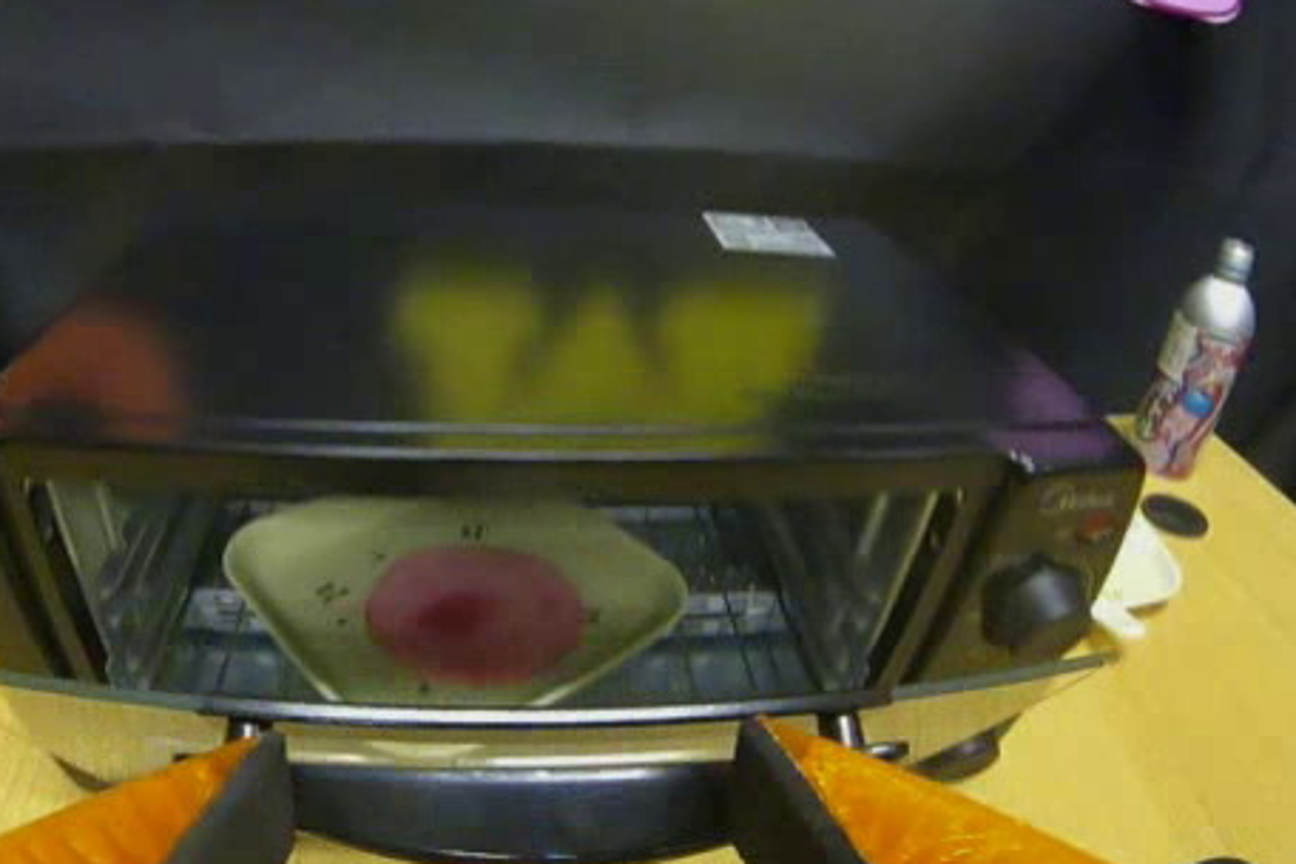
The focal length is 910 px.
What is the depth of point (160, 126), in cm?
56.1
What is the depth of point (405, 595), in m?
0.321
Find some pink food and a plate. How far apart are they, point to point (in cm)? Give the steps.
Pink food: at (476, 609), depth ≈ 31.7 cm
Plate: at (311, 558), depth ≈ 33.5 cm
Gap across the image ≈ 6.6 cm
Depth gap = 33.5 − 31.7 = 1.8 cm
Distance = √(gap across the image² + depth gap²) = √(6.6² + 1.8²) = 6.8 cm
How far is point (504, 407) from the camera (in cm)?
22.0
